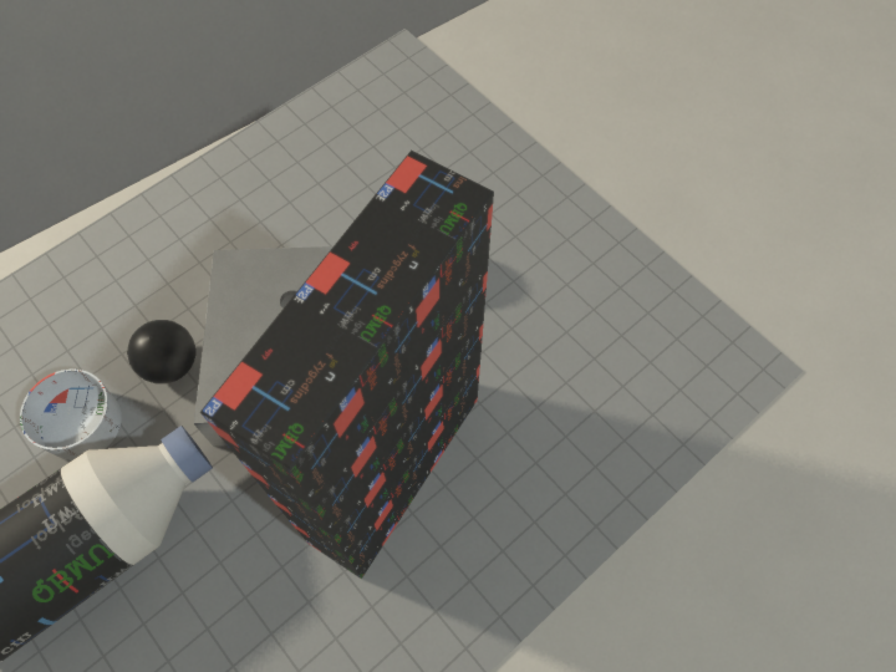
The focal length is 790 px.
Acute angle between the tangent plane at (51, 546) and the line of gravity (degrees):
67
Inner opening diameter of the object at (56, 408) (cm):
4.8
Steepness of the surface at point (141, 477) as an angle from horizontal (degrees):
36
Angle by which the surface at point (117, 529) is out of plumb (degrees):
45
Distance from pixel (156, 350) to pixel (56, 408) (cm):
7.9
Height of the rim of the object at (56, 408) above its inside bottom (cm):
2.0
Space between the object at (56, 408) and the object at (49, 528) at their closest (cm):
1.6
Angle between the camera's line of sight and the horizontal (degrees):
64
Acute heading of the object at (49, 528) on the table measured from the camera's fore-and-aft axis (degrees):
51
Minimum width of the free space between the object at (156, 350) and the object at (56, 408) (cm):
1.8
